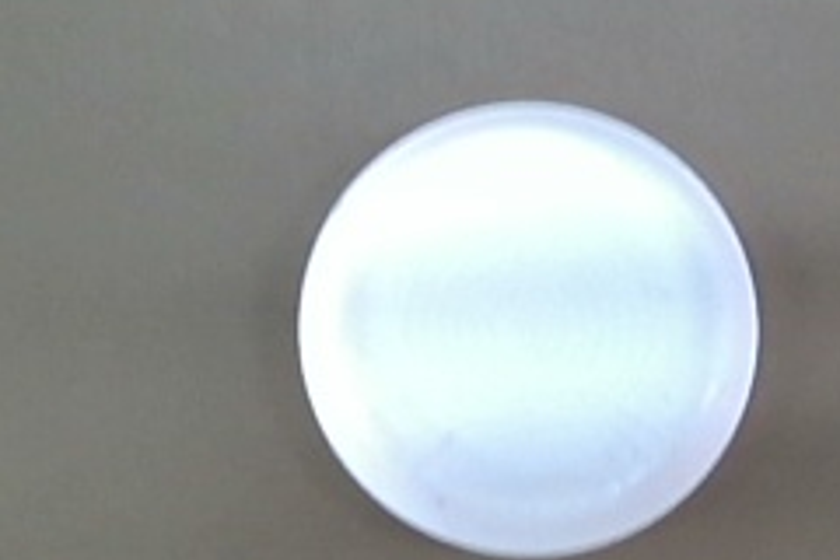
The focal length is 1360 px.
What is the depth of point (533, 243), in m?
0.546
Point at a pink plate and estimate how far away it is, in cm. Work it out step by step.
Location: (530, 334)
Edge pixels: (299, 330), (757, 330)
Apparent size = 757 - 299 = 458 px
True size ≈ 18.4 cm
Distance from the camera = focal length * true size / apparent size = 1360 * 18.4 / 458 = 54.6 cm
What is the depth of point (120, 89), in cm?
54.2
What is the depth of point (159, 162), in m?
0.548
